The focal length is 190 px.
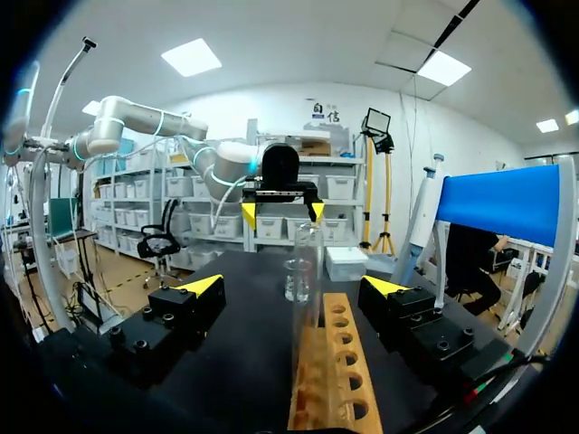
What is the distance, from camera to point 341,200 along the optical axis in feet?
6.066

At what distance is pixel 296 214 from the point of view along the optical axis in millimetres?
2216

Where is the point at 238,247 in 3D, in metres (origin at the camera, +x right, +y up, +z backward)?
(-0.643, -0.421, -2.157)

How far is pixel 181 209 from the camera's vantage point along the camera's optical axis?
81.08 inches

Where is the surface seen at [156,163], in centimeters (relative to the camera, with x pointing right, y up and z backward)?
(-182.7, 64.3, -201.0)

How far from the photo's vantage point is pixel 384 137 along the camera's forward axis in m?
1.784

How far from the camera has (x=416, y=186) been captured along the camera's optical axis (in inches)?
87.73

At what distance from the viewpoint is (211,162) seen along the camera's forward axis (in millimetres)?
584

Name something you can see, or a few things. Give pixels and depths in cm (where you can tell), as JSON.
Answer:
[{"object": "white tip box", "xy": [346, 262], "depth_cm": 48.0}, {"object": "wooden rack", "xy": [330, 371], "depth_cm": 11.7}, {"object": "clear test tube", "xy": [308, 272]}]

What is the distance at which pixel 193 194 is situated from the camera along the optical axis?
2053 mm

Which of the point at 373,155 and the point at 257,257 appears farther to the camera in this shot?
the point at 373,155

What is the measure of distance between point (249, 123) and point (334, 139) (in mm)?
1087

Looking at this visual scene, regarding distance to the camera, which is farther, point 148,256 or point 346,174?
point 346,174

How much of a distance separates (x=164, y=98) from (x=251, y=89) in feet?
5.162

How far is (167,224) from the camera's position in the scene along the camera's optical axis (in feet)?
5.246

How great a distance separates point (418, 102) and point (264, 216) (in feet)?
9.380

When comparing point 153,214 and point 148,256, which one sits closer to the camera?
point 148,256

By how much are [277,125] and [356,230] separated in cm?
166.7
